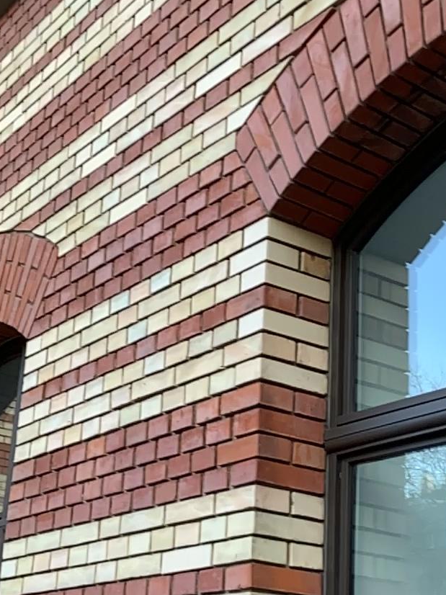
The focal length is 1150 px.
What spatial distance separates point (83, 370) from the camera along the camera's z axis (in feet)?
13.2

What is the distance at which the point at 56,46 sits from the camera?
5087 mm

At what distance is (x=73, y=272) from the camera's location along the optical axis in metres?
4.30

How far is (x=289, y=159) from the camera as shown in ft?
10.6

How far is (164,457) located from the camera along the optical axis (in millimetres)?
3442

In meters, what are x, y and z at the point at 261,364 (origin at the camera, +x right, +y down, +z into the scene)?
(0.11, 0.19, 3.21)

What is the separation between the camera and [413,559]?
3196mm

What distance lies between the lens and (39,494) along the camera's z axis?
161 inches

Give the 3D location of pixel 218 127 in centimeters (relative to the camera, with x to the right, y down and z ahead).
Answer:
(-1, -54, 367)

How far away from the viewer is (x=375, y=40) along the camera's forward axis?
3057 millimetres

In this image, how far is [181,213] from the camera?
12.3 ft

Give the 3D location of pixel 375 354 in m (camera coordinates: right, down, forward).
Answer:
(0.47, 0.17, 3.49)
